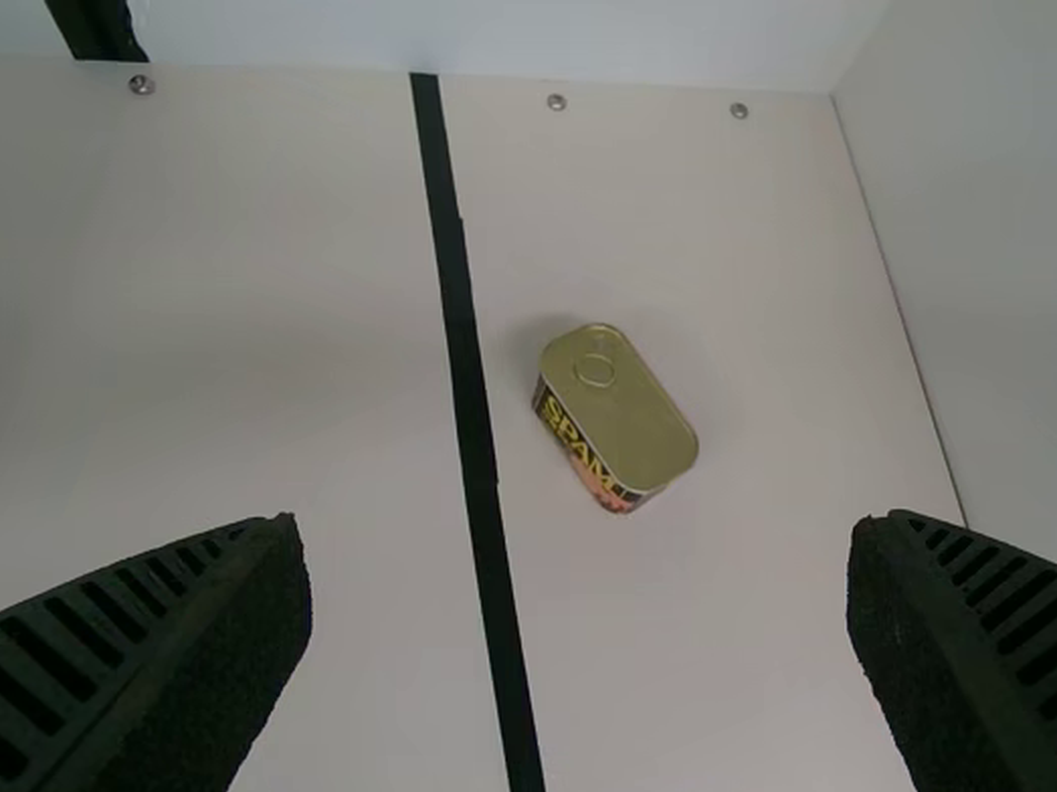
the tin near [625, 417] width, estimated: 6.4 centimeters
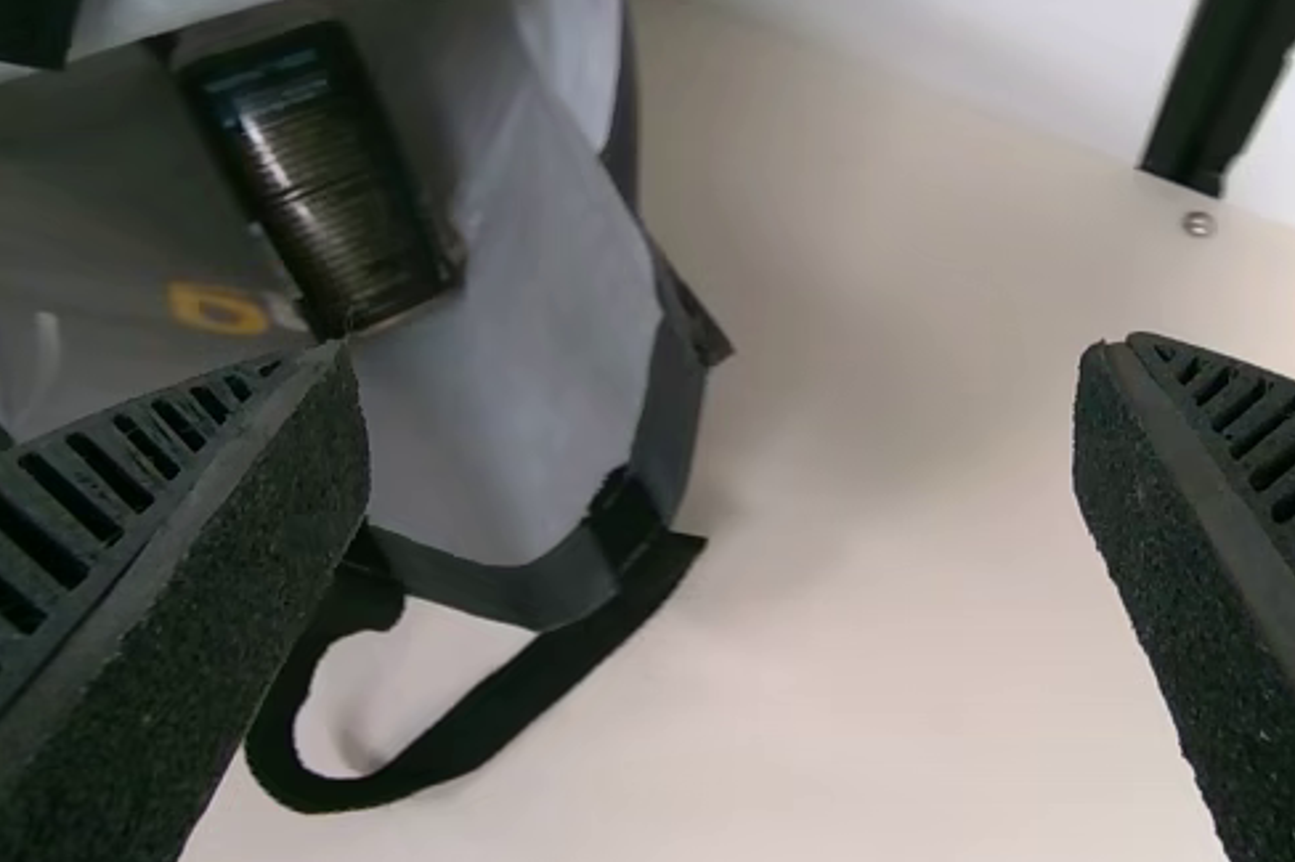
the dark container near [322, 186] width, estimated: 6.0 centimeters
